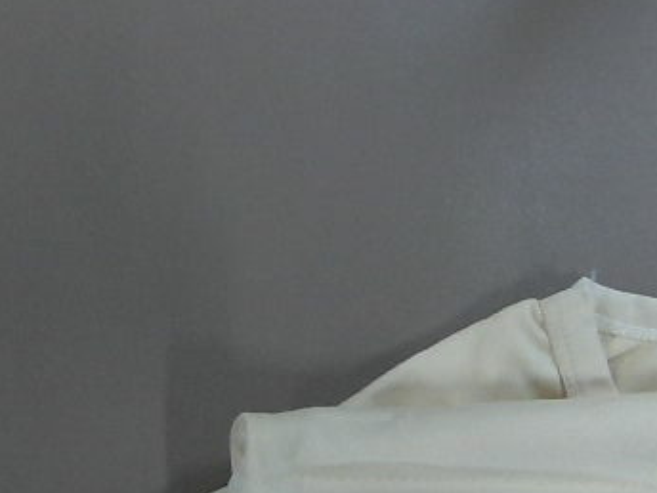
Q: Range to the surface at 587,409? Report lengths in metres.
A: 0.293
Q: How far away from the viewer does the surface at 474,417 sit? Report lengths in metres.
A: 0.286
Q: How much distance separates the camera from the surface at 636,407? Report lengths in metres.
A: 0.297
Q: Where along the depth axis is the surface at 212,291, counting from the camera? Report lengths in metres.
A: 0.284
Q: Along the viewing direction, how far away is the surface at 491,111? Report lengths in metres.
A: 0.320
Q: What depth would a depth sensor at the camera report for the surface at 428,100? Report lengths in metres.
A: 0.316
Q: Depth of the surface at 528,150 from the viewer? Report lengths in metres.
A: 0.318
